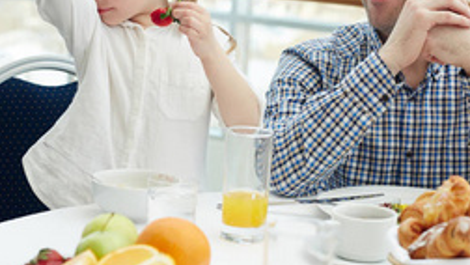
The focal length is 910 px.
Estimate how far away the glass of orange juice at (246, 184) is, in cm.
130.3
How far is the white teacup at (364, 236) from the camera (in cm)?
120.7
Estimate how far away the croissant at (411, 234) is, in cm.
105.9
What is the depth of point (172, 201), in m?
1.28
